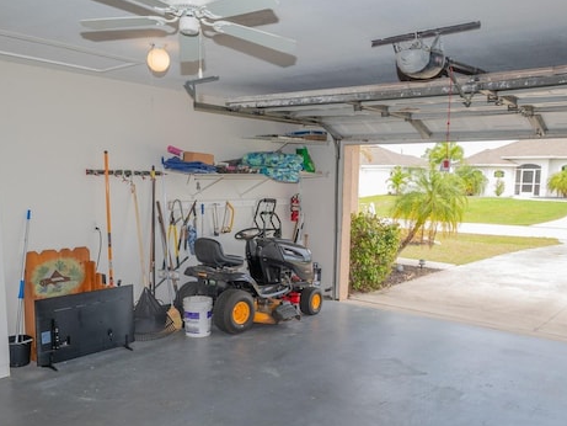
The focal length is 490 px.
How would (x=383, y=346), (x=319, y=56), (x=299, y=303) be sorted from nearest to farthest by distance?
(x=319, y=56), (x=383, y=346), (x=299, y=303)

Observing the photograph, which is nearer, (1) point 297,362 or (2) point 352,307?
(1) point 297,362

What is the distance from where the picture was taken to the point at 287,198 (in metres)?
7.19

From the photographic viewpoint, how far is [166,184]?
5611mm

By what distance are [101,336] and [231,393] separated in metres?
1.52

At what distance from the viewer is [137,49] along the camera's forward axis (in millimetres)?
3862

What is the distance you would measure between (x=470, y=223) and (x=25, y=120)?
55.0 feet

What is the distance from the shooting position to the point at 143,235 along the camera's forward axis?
17.8ft

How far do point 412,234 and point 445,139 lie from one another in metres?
4.36

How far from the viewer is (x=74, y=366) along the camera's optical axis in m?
4.14

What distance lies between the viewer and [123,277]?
17.3 ft

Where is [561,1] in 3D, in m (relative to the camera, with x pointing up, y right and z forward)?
(1.16, 1.53, 2.76)

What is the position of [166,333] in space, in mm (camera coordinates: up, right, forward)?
(-1252, -1221, 5014)

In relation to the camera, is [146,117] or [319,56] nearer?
[319,56]

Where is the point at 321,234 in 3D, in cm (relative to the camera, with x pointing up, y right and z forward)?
(-31, 55, 707)

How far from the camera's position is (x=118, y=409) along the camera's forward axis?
133 inches

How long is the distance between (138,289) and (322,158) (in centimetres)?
315

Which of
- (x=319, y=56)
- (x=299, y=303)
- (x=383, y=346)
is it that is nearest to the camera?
(x=319, y=56)

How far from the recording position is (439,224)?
9.79m

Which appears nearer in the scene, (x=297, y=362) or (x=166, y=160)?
(x=297, y=362)

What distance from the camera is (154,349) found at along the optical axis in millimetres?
4606

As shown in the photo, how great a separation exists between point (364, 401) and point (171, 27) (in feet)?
9.45

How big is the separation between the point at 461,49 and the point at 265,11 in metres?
1.84
